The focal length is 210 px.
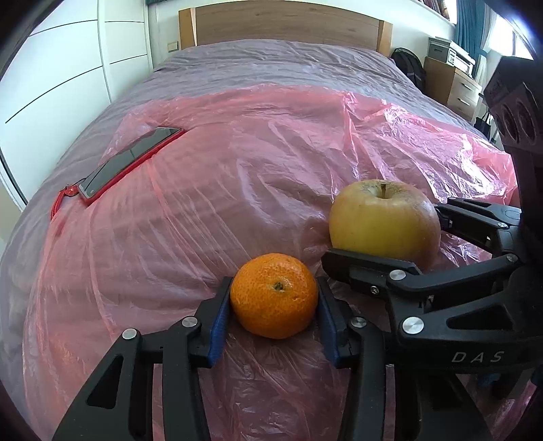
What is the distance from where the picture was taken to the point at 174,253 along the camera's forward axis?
0.368ft

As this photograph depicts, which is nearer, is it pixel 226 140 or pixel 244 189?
pixel 244 189

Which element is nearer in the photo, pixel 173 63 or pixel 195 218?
pixel 195 218

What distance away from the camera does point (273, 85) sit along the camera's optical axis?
0.892 ft

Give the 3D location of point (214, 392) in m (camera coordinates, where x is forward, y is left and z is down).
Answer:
(0.074, 0.028, 0.077)

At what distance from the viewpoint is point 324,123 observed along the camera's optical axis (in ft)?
0.637

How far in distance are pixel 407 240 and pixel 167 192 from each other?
0.156 meters

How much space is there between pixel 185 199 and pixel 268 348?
0.107 m

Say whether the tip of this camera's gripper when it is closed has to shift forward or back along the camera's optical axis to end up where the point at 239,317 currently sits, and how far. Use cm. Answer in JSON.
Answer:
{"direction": "back", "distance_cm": 4.2}

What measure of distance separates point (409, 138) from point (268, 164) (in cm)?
18.4

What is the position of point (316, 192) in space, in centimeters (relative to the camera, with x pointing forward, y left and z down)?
(14.2, -3.1, -2.6)

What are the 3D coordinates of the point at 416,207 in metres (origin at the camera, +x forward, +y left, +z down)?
(0.087, -0.073, -0.011)

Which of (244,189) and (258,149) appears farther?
(258,149)

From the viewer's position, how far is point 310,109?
21.3cm

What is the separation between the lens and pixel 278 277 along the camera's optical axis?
8.6cm

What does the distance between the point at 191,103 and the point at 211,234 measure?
0.268 meters

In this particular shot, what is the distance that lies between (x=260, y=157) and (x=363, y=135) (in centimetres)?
11.6

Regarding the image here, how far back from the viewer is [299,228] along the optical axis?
126 mm

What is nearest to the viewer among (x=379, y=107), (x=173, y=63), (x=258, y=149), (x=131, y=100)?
(x=258, y=149)

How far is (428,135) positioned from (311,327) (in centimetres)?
30.0

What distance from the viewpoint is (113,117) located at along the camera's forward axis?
30.4 cm

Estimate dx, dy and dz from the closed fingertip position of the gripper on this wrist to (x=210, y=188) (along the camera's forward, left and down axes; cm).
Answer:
(1.0, 4.3, -6.4)

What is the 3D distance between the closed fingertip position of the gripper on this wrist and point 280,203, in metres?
0.052

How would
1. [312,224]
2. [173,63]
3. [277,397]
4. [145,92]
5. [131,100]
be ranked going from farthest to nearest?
1. [173,63]
2. [145,92]
3. [131,100]
4. [312,224]
5. [277,397]

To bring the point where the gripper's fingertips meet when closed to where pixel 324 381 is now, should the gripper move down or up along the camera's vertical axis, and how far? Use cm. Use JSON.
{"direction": "down", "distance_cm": 3.8}

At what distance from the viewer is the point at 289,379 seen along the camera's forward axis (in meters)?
0.079

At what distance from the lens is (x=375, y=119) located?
0.699ft
